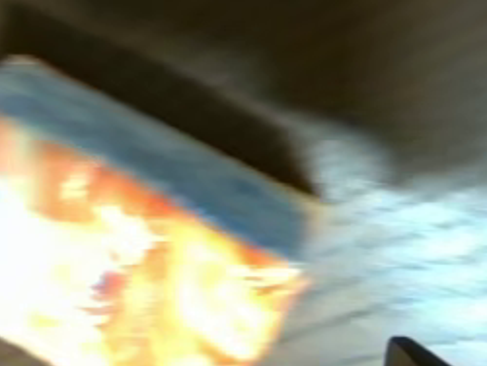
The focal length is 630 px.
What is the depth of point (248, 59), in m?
0.124
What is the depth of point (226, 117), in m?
0.130
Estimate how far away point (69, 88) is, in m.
0.130
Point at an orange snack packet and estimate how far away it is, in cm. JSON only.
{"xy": [110, 248], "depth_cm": 12.1}
